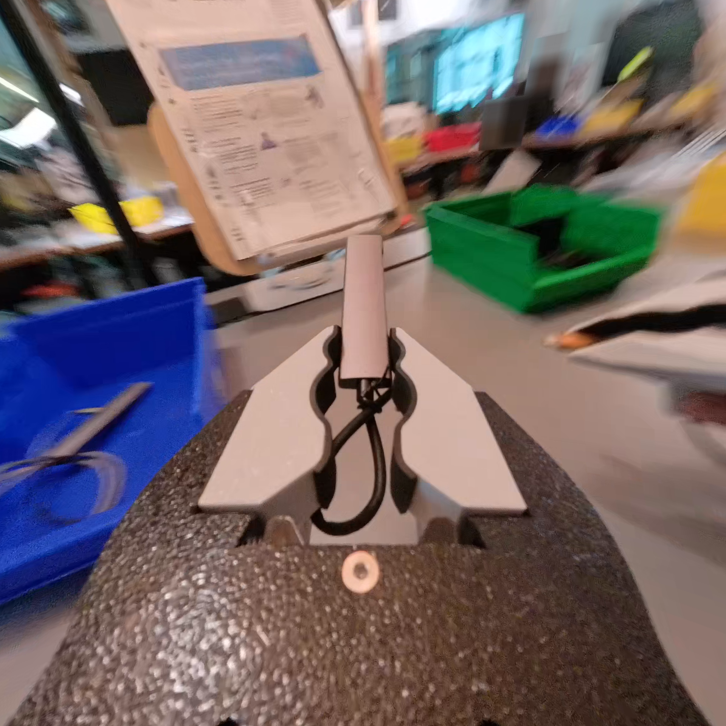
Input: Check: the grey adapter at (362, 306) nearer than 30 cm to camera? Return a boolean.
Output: True
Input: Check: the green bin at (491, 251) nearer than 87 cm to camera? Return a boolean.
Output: True
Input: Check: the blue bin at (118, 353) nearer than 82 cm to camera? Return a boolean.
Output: True
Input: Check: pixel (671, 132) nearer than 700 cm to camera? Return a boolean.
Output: True
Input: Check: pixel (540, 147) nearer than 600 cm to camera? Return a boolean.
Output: True
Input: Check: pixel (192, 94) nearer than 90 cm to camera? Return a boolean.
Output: True
